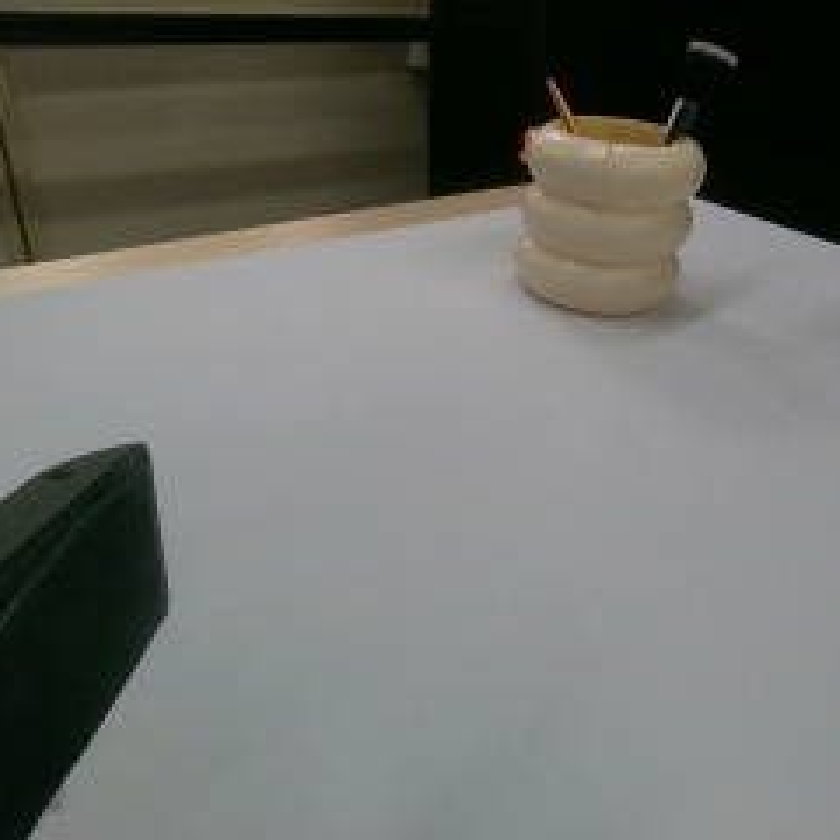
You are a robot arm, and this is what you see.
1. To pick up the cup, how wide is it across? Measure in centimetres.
~9.7 cm
